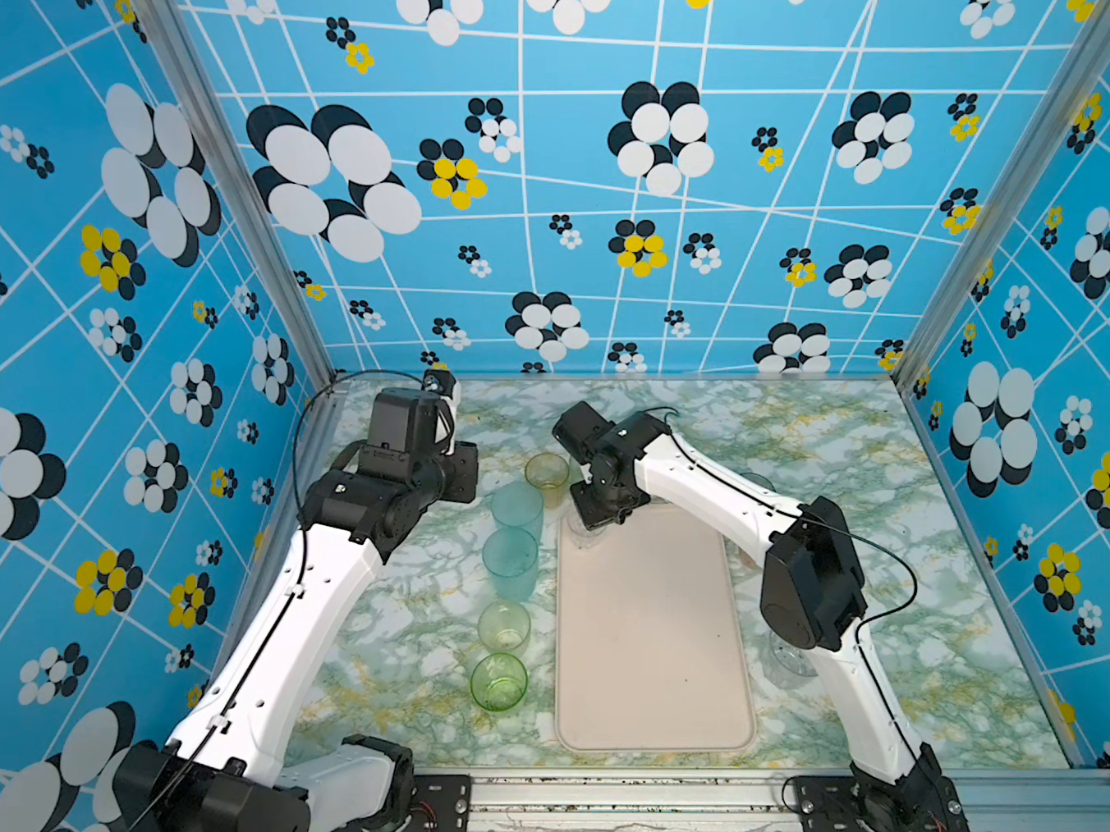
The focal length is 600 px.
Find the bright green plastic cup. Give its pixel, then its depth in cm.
(498, 682), 85.3 cm
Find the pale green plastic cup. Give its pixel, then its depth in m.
(502, 626), 0.897 m
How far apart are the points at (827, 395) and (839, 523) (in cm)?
68.8
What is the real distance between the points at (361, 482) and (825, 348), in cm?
99.7
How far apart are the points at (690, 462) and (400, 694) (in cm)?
53.5
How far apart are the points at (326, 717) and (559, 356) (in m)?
0.748
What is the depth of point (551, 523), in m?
1.016
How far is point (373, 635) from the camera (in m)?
0.902
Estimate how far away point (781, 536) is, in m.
0.563
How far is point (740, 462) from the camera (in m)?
1.099
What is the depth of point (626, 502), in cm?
80.7
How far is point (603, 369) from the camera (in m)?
1.273
